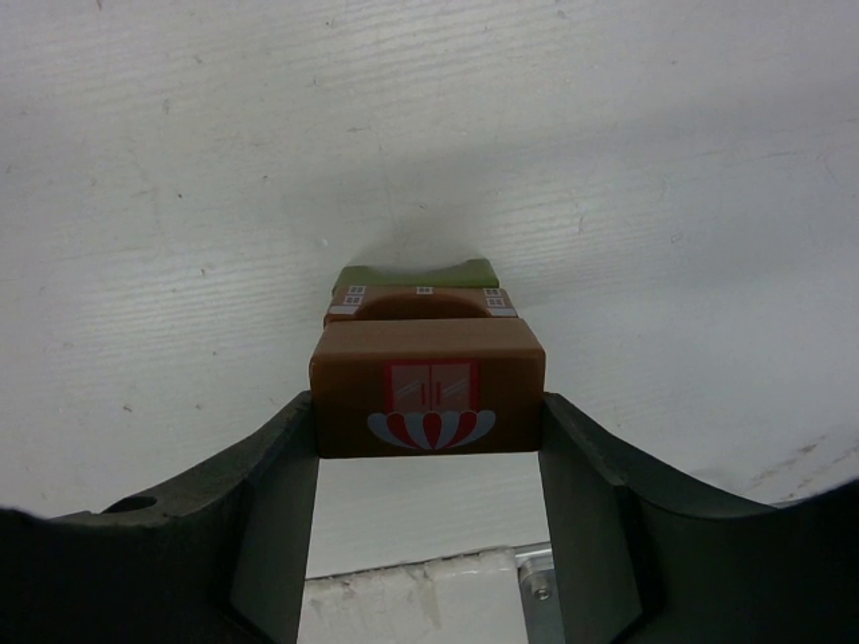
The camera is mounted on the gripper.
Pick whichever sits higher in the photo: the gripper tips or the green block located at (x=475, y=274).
the green block located at (x=475, y=274)
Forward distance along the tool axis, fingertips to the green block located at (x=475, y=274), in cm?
~6.6 cm
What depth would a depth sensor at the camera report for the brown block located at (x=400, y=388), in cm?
~13.2 cm
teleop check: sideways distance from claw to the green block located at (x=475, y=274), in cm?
right 1.5 cm
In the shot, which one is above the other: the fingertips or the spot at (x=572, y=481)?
the fingertips
